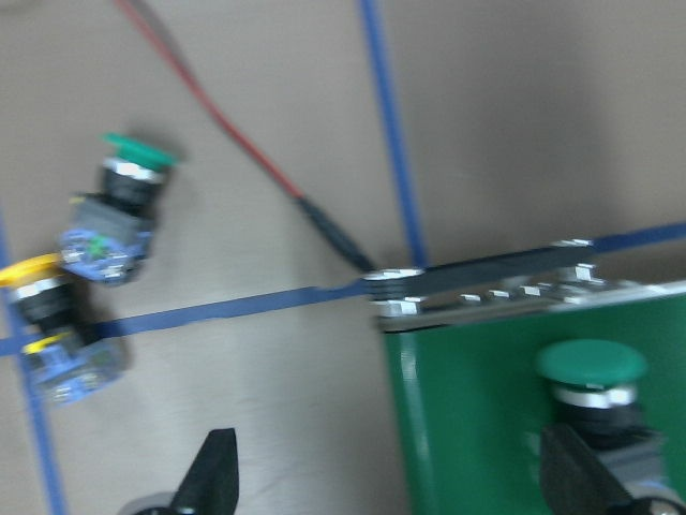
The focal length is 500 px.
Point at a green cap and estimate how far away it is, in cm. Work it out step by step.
Pixel: (604, 364)
Endpoints: (537, 360), (646, 365)
Apparent size = √((646 − 537)² + (365 − 360)²) = 109 px
Real size ≈ 5.1 cm
Depth = focal length × real size ÷ apparent size = 500 × 5.1 ÷ 109 = 23.4 cm
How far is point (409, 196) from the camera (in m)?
0.30
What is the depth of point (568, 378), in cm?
22.4
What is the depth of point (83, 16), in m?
0.28
